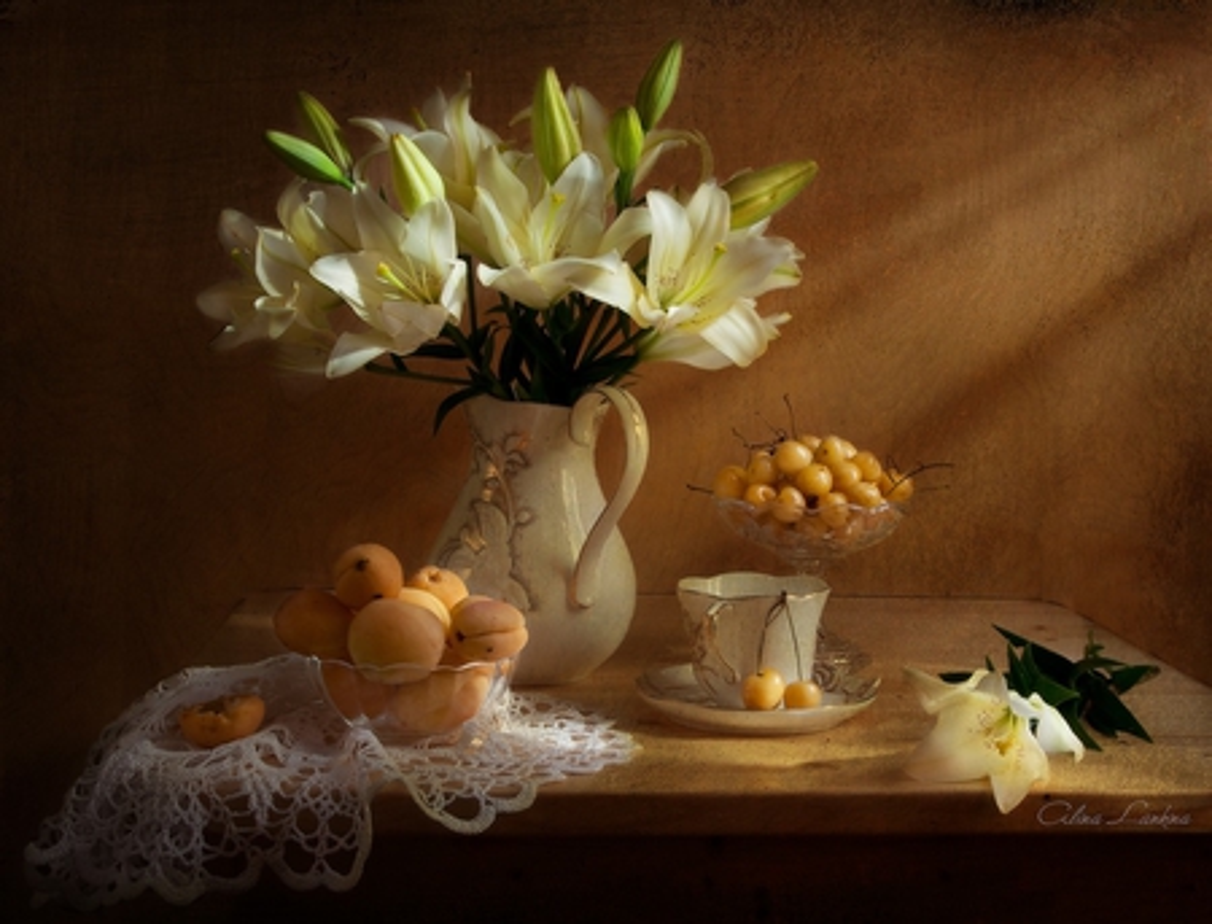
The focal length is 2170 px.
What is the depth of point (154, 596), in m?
1.787
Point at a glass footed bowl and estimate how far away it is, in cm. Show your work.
Position in the image: (413, 696)
Edge pixels: (327, 699), (505, 693)
Apparent size = √((505 − 327)² + (699 − 693)²) = 178 px
Actual size ≈ 10.7 cm
Distance = focal length × actual size ÷ apparent size = 2170 × 10.7 ÷ 178 = 130.4 cm
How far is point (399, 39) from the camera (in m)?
1.731
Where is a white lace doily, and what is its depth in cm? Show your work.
Position in the image: (284, 790)
Edge pixels: (30, 844), (628, 736)
Apparent size = √((628 − 30)² + (844 − 736)²) = 608 px
Actual size ≈ 34.8 cm
Distance = focal length × actual size ÷ apparent size = 2170 × 34.8 ÷ 608 = 124.2 cm
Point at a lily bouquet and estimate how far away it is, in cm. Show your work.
Position in the image: (510, 241)
Edge pixels: (197, 300), (785, 241)
Apparent size = √((785 − 197)² + (300 − 241)²) = 591 px
Actual size ≈ 38.0 cm
Distance = focal length × actual size ÷ apparent size = 2170 × 38.0 ÷ 591 = 139.5 cm
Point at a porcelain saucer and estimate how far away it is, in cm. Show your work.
Position in the image: (744, 720)
Edge pixels: (642, 699), (873, 701)
Apparent size = √((873 − 642)² + (701 − 699)²) = 231 px
Actual size ≈ 14.9 cm
Distance = focal length × actual size ÷ apparent size = 2170 × 14.9 ÷ 231 = 140.0 cm
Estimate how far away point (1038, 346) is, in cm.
178.1
